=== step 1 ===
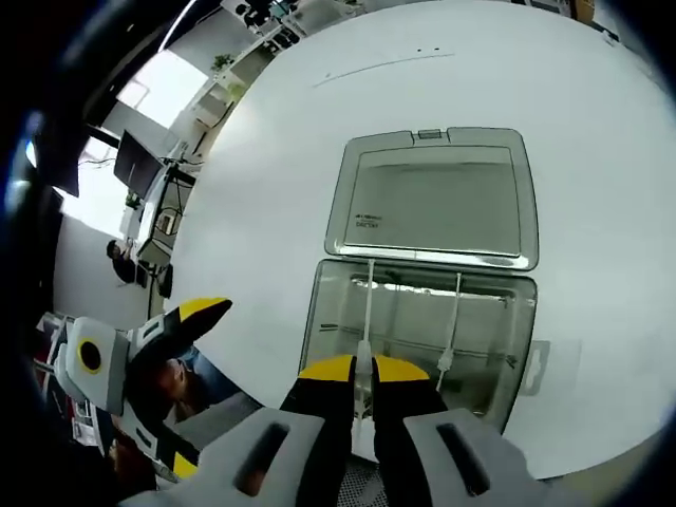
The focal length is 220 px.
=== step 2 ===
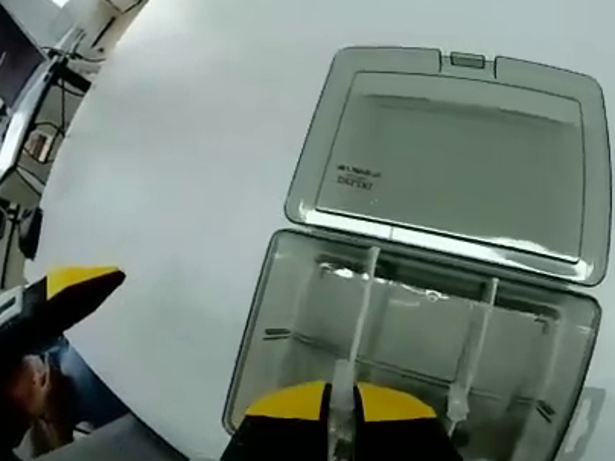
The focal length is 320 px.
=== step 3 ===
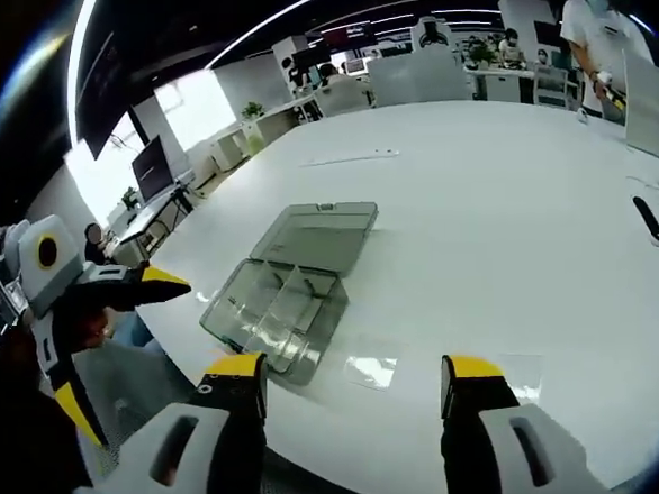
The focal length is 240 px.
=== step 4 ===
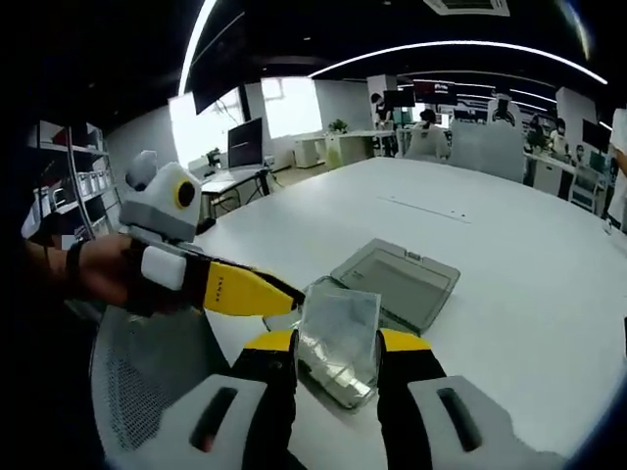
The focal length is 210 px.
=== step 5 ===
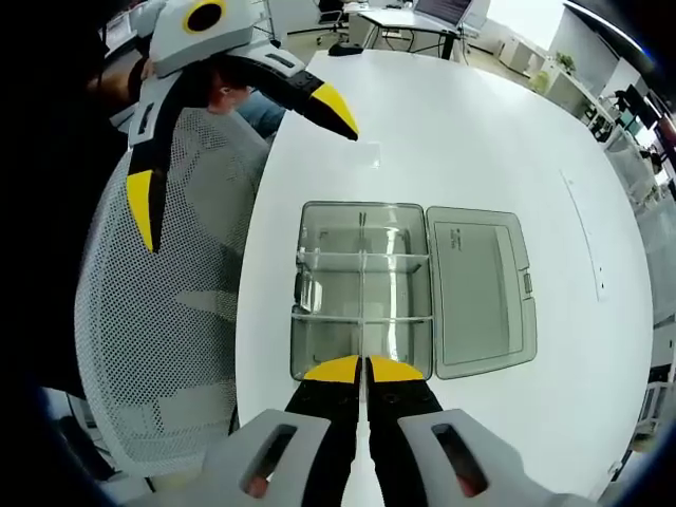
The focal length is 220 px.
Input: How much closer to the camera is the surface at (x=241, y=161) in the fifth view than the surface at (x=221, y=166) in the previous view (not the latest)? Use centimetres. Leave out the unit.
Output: 228.2
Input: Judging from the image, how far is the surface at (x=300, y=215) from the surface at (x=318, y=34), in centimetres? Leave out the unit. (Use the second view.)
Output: 20.4
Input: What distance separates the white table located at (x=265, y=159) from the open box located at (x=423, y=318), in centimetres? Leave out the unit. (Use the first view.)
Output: 37.1
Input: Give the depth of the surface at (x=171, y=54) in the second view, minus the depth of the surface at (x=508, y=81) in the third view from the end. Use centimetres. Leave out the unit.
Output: -110.5
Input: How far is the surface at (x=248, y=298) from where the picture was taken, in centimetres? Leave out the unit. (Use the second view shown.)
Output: 21.7
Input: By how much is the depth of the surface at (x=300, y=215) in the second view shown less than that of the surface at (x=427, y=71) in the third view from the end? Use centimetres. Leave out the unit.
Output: 70.9
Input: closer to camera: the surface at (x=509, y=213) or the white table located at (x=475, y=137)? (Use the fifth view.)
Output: surface at (x=509, y=213)
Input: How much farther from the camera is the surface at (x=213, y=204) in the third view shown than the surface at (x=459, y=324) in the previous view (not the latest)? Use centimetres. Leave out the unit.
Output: 52.3
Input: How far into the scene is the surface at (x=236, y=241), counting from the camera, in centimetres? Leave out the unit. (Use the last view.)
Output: 25.6
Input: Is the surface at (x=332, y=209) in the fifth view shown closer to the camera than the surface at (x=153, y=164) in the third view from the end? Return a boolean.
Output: True
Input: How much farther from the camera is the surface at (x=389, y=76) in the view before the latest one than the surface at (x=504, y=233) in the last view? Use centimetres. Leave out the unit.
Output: 423.1
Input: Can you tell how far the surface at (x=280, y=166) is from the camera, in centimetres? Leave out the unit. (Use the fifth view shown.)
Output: 28.3
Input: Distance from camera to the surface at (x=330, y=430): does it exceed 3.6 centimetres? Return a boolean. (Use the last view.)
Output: True
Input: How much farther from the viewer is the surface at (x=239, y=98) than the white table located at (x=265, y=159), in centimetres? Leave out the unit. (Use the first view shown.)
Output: 239.9
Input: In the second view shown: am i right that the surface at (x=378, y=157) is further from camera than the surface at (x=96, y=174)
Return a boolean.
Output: False
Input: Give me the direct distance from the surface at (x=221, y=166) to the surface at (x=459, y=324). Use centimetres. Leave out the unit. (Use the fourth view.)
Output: 309.9
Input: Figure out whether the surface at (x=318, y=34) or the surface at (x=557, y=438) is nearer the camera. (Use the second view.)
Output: surface at (x=557, y=438)
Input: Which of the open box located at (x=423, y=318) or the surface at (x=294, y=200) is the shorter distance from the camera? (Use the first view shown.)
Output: open box located at (x=423, y=318)
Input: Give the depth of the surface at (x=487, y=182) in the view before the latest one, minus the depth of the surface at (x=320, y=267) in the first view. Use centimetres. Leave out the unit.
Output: 51.4
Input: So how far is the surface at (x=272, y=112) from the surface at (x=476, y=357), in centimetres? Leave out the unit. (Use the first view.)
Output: 58.8
